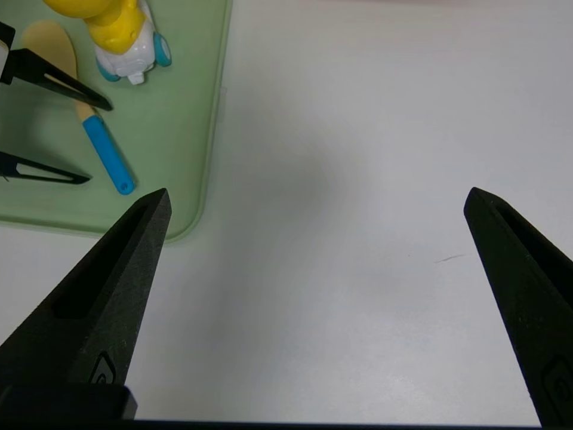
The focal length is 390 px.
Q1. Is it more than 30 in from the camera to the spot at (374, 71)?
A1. no

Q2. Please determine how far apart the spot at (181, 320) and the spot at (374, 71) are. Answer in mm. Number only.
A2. 257

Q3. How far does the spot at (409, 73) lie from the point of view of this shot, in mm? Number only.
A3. 315

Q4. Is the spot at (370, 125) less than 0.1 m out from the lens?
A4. no

